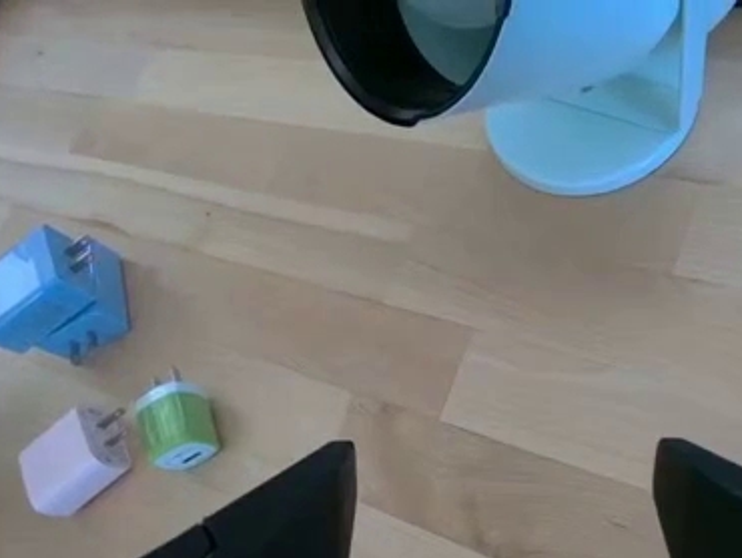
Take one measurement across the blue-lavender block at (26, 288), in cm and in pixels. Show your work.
True size ~ 4.6 cm
Edges: (4, 256), (55, 328)
Size in the image = sqrt((55 - 4)**2 + (328 - 256)**2) = 88 px
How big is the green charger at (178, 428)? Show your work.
True size ~ 4.4 cm
Edges: (164, 383), (190, 468)
Size in the image = sqrt((190 - 164)**2 + (468 - 383)**2) = 89 px
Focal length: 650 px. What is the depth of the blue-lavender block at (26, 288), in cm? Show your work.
Distance from the camera = focal length * true size / size in the image = 650 * 4.6 / 88 = 34.0 cm
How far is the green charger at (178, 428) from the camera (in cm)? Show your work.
Distance from the camera = focal length * true size / size in the image = 650 * 4.4 / 89 = 32.1 cm
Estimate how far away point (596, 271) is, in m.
0.30
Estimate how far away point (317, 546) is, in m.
0.08
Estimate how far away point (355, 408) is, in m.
0.32
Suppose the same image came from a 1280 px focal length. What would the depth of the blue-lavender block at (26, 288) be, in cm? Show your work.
Distance from the camera = focal length * true size / size in the image = 1280 * 4.6 / 88 = 66.9 cm
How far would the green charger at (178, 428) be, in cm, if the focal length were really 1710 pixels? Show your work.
Distance from the camera = focal length * true size / size in the image = 1710 * 4.4 / 89 = 84.5 cm
